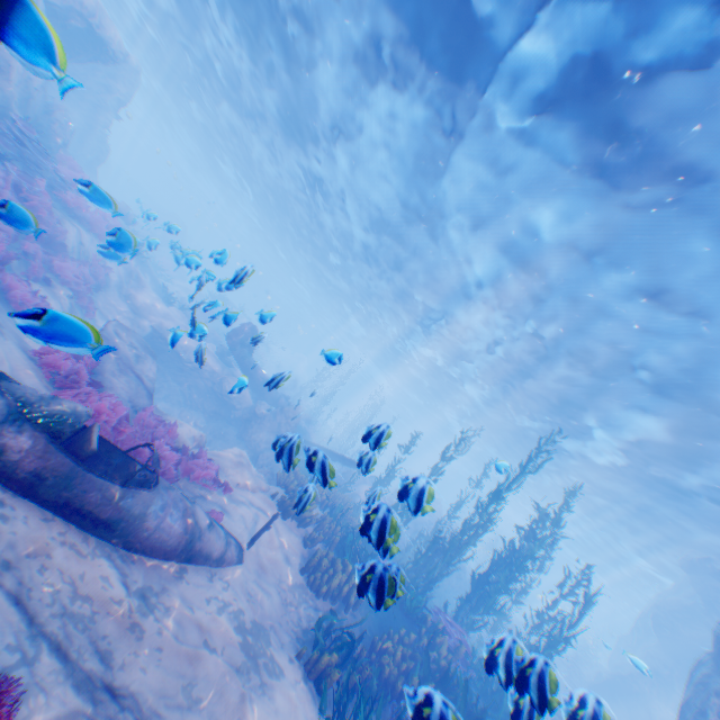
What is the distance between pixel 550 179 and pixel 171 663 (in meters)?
13.5

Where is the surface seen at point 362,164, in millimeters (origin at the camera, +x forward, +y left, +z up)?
(17547, -137, 9514)

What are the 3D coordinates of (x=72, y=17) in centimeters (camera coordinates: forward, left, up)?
(1559, 1245, 1484)

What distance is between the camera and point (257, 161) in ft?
95.1

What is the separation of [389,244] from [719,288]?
15429 millimetres

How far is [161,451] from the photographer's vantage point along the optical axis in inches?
295

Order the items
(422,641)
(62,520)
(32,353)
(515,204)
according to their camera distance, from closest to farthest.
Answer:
1. (62,520)
2. (32,353)
3. (422,641)
4. (515,204)

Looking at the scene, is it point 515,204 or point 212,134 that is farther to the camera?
point 212,134

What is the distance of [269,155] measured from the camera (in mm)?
26047

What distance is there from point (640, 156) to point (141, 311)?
66.1ft

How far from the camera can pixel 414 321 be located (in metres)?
28.3

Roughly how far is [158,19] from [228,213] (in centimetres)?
3498

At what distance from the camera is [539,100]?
9148 millimetres

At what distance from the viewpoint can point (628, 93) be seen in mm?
7680

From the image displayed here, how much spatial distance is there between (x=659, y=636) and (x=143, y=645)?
30.6 m

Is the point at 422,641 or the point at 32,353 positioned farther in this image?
the point at 422,641

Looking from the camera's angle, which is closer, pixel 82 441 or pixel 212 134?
pixel 82 441

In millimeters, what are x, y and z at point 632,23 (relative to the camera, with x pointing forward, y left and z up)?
(6844, -5186, 6405)

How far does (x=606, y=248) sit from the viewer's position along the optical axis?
1076 centimetres

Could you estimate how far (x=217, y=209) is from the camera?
6397 centimetres

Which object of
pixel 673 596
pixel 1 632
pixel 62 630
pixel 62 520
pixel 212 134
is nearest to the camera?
pixel 1 632

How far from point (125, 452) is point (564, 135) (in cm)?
1212

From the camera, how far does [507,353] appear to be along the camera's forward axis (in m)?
20.4
